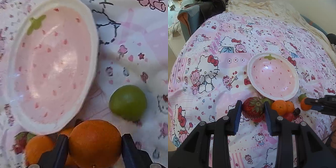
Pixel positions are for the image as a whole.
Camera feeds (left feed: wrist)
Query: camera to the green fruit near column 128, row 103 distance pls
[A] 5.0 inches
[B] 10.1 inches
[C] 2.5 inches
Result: A
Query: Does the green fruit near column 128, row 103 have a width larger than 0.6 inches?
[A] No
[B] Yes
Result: B
